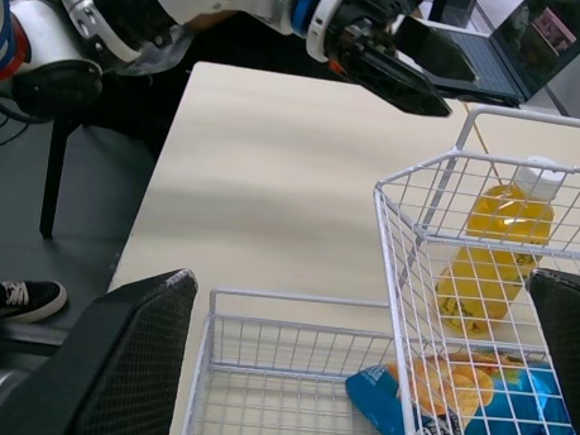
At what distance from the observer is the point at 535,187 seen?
312mm

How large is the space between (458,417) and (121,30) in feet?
1.15

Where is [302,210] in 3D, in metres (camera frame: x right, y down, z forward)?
(0.013, -0.006, 0.470)

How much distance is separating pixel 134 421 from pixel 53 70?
36.2cm

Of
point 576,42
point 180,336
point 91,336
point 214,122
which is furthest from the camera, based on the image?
point 576,42

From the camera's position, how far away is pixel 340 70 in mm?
382

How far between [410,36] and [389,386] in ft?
0.91

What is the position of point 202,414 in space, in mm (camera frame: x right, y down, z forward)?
(-55, 126, 314)

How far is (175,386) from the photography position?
9.1 cm

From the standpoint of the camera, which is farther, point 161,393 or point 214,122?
point 214,122

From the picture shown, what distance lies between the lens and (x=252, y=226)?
0.45 meters

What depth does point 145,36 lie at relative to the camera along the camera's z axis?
392 millimetres

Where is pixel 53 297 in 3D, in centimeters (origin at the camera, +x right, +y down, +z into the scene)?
(-53.8, 18.5, 116.3)

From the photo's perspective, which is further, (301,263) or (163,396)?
(301,263)

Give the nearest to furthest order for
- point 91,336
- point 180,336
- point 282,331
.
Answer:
point 91,336 < point 180,336 < point 282,331

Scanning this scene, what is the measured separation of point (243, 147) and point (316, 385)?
0.951 feet

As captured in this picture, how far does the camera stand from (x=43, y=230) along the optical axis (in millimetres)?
1317

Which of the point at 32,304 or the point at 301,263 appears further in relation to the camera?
the point at 32,304

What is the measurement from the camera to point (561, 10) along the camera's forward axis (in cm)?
96.4

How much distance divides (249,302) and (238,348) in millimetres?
42

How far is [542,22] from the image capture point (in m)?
1.00

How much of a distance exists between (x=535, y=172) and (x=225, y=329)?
0.787 ft

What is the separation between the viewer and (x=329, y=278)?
0.41m
